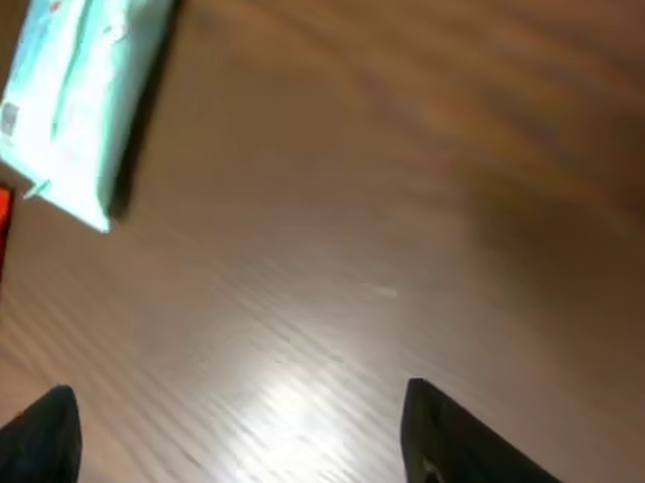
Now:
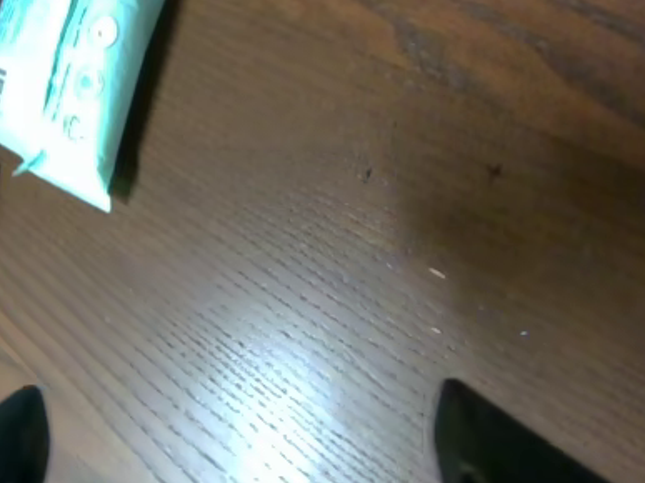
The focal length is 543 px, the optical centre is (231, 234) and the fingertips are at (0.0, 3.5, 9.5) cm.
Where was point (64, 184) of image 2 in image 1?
[68, 207]
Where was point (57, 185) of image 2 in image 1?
[62, 208]
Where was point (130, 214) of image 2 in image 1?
[126, 234]
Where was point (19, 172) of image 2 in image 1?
[29, 196]
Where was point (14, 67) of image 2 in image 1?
[26, 104]
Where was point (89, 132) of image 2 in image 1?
[89, 161]
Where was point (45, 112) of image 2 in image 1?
[52, 143]
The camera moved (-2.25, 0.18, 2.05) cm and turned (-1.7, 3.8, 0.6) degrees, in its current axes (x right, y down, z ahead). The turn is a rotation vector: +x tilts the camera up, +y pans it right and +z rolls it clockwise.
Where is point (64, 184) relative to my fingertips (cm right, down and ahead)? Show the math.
In image 1: (68, 207)
Lens distortion: small
Without the rotation = (68, 207) rotated by (1.7, -3.8, -0.6) degrees = (27, 192)
Shift in x = 27 - 64 = -37 px
Pixels from centre = 27 - 231 = -204 px
Depth = (focal length × move right - pixels from centre × move ahead) / shift = (543 × (-2.25) - (-204) × 2.05) / (-37) = (-1221.75 - (-418.2)) / (-37) = -803.55 / (-37) = 21.7 cm
Right of the camera = (x - centre x) × depth / focal length = (64 - 231) × 21.7 / 543 = -6.7 cm
Down from the camera = (y - centre y) × depth / focal length = (184 - 234) × 21.7 / 543 = -2.0 cm
From the fingertips = (right, down, depth) - fingertips = (-6.7, -2.0, 21.7) - (0.0, 3.5, 9.5) = (-6.7, -5.5, 12.2) cm
Would the fingertips close on that exact spot? no
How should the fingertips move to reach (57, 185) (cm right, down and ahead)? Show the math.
In image 1: (62, 208)
Lens distortion: small
Without the rotation = (62, 208) rotated by (1.7, -3.8, -0.6) degrees = (21, 193)
Shift in x = 21 - 57 = -36 px
Pixels from centre = 21 - 231 = -210 px
Depth = (focal length × move right - pixels from centre × move ahead) / shift = (543 × (-2.25) - (-210) × 2.05) / (-36) = (-1221.75 - (-430.5)) / (-36) = -791.25 / (-36) = 22.0 cm
Right of the camera = (x - centre x) × depth / focal length = (57 - 231) × 22.0 / 543 = -7.0 cm
Down from the camera = (y - centre y) × depth / focal length = (185 - 234) × 22.0 / 543 = -2.0 cm
From the fingertips = (right, down, depth) - fingertips = (-7.0, -2.0, 22.0) - (0.0, 3.5, 9.5) = (-7.0, -5.5, 12.5) cm
Would the fingertips close on that exact spot? no
